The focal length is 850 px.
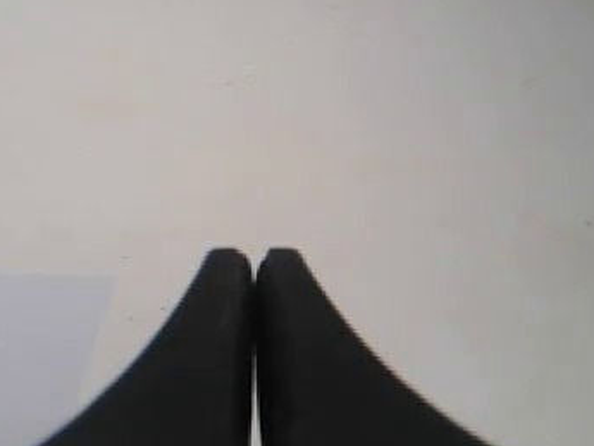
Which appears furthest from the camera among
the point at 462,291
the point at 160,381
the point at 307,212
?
the point at 307,212

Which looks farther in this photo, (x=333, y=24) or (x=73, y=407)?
(x=333, y=24)

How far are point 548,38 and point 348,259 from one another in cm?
24.8

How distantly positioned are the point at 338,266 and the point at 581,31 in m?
0.274

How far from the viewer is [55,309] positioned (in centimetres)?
35.9

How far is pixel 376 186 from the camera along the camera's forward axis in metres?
0.425

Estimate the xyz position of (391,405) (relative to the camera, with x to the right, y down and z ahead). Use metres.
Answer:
(0.008, 0.016, 0.080)

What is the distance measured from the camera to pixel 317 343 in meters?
0.091

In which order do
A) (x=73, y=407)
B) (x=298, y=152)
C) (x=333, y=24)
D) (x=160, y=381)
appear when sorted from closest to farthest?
1. (x=160, y=381)
2. (x=73, y=407)
3. (x=298, y=152)
4. (x=333, y=24)

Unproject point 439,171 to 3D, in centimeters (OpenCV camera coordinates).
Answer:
(7.2, -2.6, 43.5)

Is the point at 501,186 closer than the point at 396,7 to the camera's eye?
Yes

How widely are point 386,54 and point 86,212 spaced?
0.222m

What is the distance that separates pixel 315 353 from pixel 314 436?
0.017 m

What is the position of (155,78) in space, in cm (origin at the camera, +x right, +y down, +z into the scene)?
(-8.5, -8.7, 50.2)

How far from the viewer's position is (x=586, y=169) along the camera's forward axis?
0.438 m

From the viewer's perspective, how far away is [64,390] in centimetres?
32.8

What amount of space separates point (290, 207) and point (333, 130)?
71 mm

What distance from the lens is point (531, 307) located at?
0.366m

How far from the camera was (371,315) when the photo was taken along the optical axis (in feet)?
1.181

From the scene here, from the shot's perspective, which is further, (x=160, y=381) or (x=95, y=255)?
(x=95, y=255)

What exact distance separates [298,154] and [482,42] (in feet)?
0.554

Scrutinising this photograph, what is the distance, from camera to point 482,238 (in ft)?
1.305

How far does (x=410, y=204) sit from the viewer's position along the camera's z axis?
0.415 meters
